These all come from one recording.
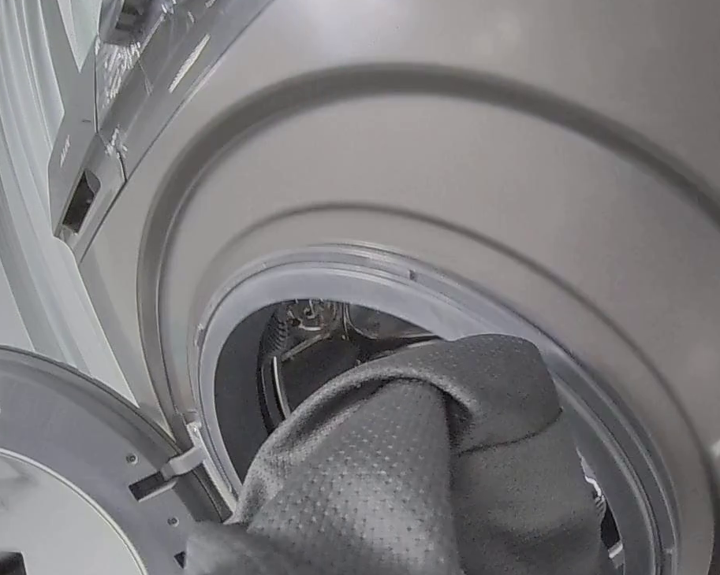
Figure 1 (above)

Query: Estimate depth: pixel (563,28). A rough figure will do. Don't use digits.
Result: Ninety millimetres.
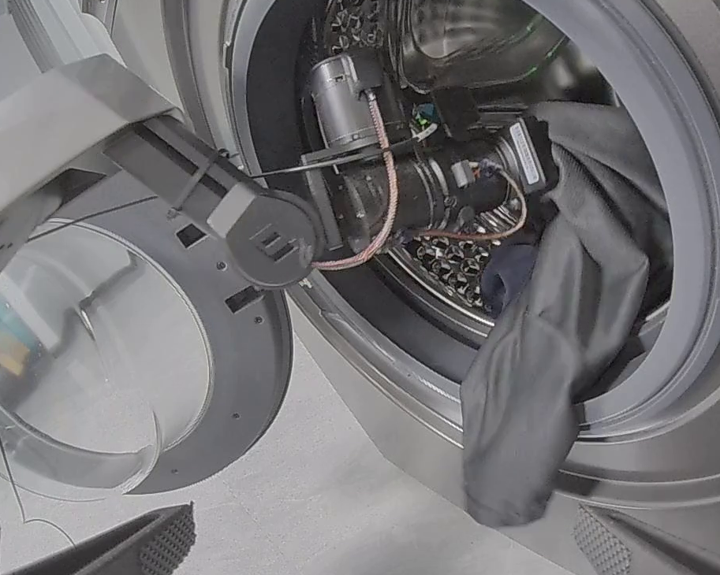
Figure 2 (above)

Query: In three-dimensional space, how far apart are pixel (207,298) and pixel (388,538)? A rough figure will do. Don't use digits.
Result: Four hundred thirty-five millimetres.
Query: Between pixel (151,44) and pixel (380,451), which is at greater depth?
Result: Pixel (380,451).
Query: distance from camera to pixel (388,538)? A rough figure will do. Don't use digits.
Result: Five hundred thirty-seven millimetres.
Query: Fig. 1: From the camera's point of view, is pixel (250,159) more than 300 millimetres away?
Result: No.
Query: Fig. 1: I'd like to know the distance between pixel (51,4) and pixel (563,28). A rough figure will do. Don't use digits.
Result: One thousand eight hundred seventy-one millimetres.
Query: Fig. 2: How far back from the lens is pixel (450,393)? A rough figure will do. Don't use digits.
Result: Three hundred twenty-five millimetres.
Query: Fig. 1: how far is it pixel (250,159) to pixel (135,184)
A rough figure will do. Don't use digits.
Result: One hundred five millimetres.
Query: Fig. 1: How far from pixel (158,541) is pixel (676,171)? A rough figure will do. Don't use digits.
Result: Four hundred nineteen millimetres.
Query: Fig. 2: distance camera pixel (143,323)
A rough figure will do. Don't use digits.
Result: Three hundred sixty-nine millimetres.
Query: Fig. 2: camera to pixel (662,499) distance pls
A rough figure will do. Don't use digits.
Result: One hundred ninety-five millimetres.
